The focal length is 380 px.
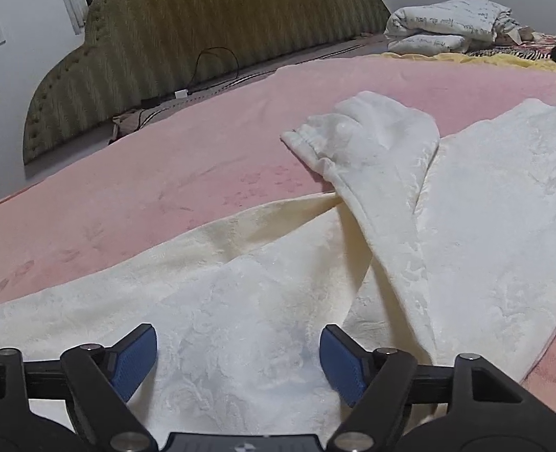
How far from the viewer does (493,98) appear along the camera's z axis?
1.417ft

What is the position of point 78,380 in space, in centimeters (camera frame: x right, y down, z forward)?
(-4.6, 3.6, 7.5)

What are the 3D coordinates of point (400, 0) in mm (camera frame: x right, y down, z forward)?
(802, -1439, 2041)

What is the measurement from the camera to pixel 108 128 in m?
1.375

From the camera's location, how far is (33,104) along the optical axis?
1170mm

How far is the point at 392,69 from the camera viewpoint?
26.65 inches

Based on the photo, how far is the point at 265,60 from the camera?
1.682 m

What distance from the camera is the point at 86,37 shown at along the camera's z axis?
47.98 inches

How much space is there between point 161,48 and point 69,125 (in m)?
0.482

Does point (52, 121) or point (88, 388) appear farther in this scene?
point (52, 121)

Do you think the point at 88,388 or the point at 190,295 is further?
the point at 190,295

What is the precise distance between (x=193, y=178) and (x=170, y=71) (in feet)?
4.101

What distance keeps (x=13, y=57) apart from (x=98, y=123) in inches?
18.48

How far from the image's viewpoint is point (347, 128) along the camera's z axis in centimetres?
34.4

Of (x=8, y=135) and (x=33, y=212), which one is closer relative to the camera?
(x=33, y=212)

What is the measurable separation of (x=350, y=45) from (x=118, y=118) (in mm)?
1212

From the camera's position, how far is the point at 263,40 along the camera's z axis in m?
1.640
